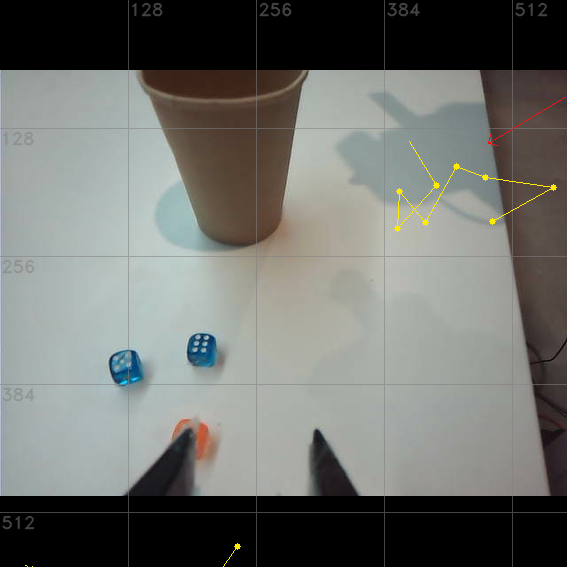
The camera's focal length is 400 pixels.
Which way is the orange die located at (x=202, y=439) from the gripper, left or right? Left.
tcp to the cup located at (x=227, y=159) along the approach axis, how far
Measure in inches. 4.9 inches.
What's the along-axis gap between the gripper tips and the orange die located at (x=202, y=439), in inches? 1.8 inches.
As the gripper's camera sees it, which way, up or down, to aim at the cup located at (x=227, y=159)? Up.
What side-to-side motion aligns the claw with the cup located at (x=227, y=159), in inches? Left 0.8 inches.
